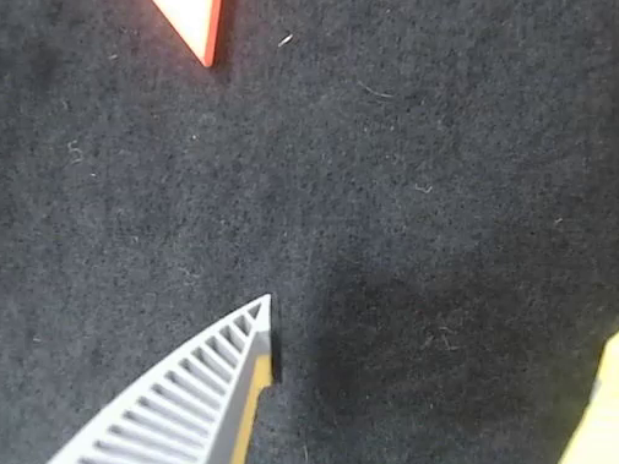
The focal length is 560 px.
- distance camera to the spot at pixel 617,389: 10.1 cm
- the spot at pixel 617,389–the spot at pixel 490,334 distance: 3.9 cm
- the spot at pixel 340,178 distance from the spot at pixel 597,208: 6.3 cm
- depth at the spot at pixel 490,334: 13.8 cm
